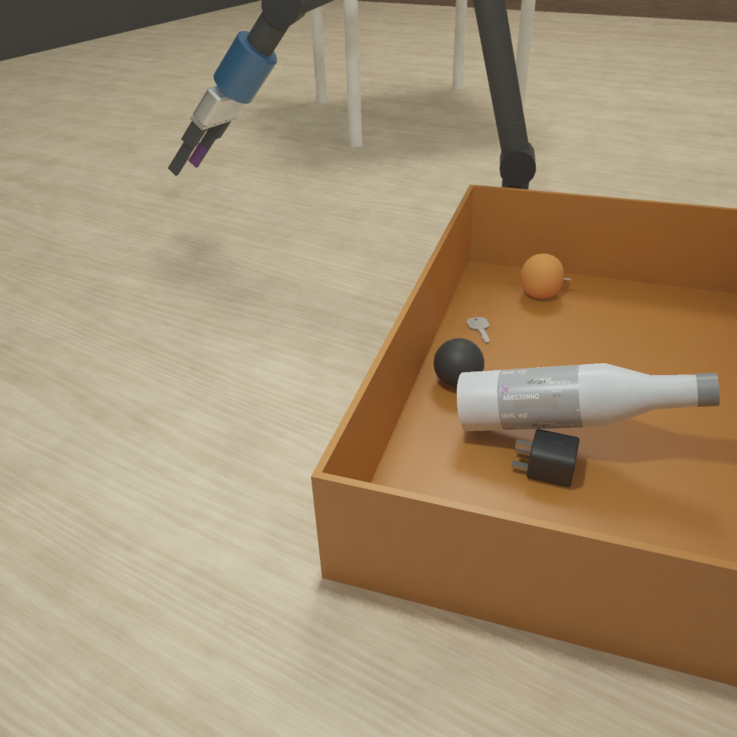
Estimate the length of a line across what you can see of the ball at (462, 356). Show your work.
Real size ≈ 5.5 cm
Opposite edges: (436, 374), (478, 347)
Size in the image = √((478 − 436)² + (374 − 347)²) = 50 px
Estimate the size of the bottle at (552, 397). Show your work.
Real size ≈ 23.1 cm
Opposite edges: (457, 402), (719, 389)
Size in the image = √((719 − 457)² + (402 − 389)²) = 262 px
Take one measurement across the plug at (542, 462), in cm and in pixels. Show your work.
Real size ≈ 4.8 cm
Opposite edges: (539, 480), (550, 431)
Size in the image = √((550 − 539)² + (480 − 431)²) = 50 px
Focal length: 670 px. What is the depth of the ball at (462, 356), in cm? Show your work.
Depth = focal length × real size ÷ size in the image = 670 × 5.5 ÷ 50 = 73.7 cm
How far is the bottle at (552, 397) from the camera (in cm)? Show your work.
Depth = focal length × real size ÷ size in the image = 670 × 23.1 ÷ 262 = 59.1 cm
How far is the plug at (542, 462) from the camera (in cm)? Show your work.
Depth = focal length × real size ÷ size in the image = 670 × 4.8 ÷ 50 = 64.3 cm
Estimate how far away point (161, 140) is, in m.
1.547
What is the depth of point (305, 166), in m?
1.382
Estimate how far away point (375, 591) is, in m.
0.554
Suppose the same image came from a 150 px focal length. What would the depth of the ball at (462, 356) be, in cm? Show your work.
Depth = focal length × real size ÷ size in the image = 150 × 5.5 ÷ 50 = 16.5 cm
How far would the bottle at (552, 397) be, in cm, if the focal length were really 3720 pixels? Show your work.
Depth = focal length × real size ÷ size in the image = 3720 × 23.1 ÷ 262 = 328.0 cm
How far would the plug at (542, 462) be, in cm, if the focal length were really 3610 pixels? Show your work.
Depth = focal length × real size ÷ size in the image = 3610 × 4.8 ÷ 50 = 346.6 cm
